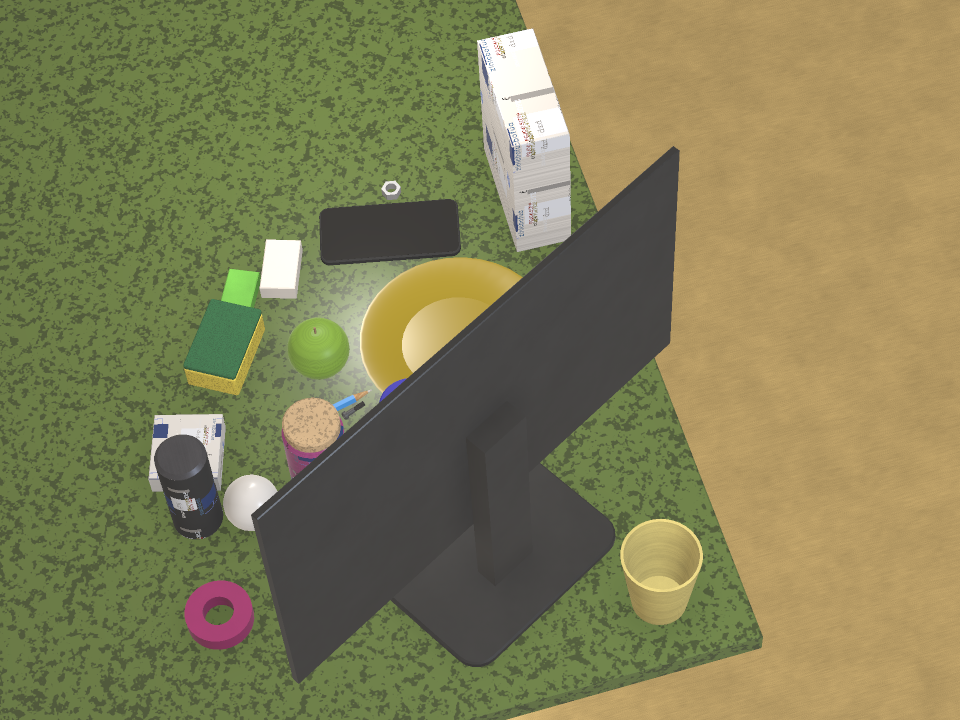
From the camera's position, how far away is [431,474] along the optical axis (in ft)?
7.131

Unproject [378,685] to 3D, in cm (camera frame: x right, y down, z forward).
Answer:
(-10.2, 32.7, 235.2)

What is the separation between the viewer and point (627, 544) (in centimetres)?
232.3

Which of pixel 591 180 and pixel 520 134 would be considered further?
pixel 591 180

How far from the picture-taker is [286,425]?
7.808ft

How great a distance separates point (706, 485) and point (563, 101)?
0.732 m

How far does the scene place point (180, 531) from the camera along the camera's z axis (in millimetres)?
2442

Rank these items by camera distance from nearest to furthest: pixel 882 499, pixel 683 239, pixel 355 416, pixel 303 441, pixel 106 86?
pixel 303 441, pixel 355 416, pixel 106 86, pixel 882 499, pixel 683 239

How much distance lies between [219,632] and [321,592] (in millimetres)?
259

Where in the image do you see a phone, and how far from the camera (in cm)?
[389,232], 264.2 cm

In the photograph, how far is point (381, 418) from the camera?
2.022 m

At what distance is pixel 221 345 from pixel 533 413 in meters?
0.430

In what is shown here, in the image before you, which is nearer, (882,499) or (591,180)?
(882,499)

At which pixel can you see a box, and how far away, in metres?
(525, 139), 2.472 metres

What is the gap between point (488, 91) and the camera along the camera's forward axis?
2.552 m

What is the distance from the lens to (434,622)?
2.376 m

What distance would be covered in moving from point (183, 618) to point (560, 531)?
398mm

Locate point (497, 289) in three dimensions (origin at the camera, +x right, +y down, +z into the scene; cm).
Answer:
(1.9, -7.8, 259.1)

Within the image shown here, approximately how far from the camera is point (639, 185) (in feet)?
6.997
